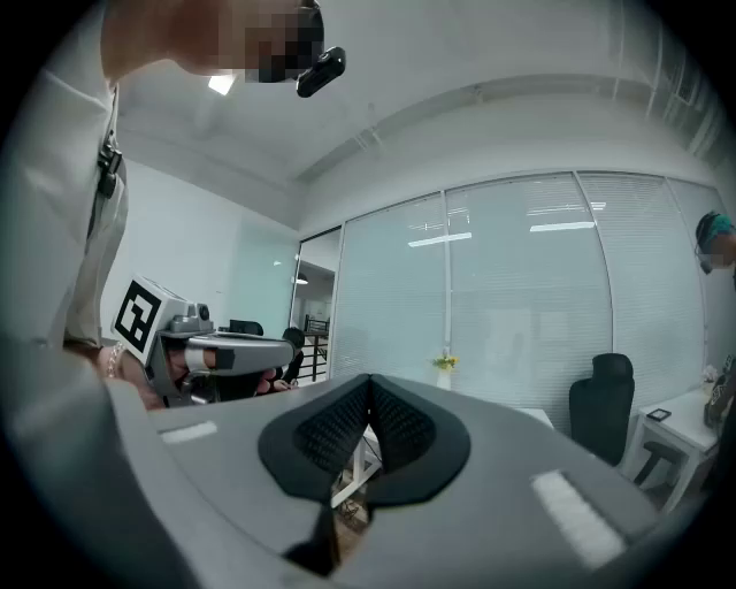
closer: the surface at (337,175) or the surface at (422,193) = surface at (422,193)
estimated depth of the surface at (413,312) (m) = 1.24
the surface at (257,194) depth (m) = 1.96
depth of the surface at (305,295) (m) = 2.69
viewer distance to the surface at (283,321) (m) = 2.16
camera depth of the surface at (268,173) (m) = 2.08
